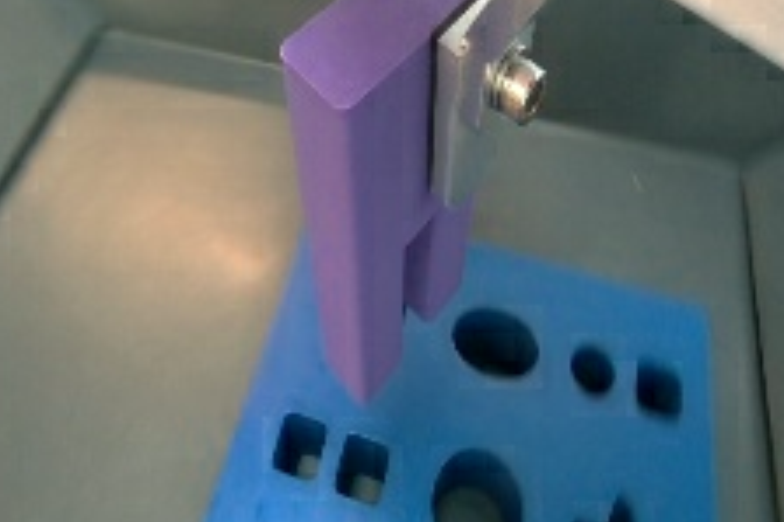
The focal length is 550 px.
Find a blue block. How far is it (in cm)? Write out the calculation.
Location: (558, 429)
Endpoints: (222, 472), (712, 472)
Size in the image = 712 - 222 = 490 px
Real size ≈ 23.5 cm
Distance from the camera = focal length × real size / size in the image = 550 × 23.5 / 490 = 26.4 cm
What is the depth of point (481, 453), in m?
0.268
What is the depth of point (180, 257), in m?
0.376
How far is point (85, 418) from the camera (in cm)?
32.7
